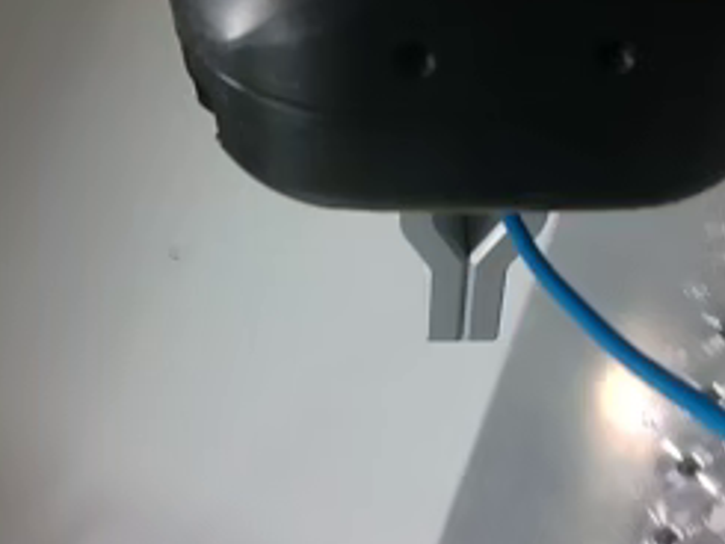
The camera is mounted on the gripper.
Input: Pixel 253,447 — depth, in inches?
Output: 46.1
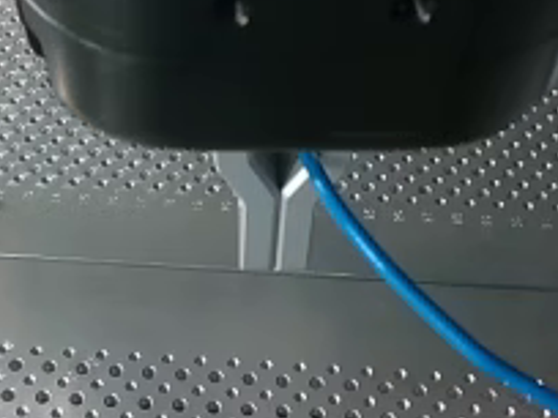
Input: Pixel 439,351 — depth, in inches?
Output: 20.3
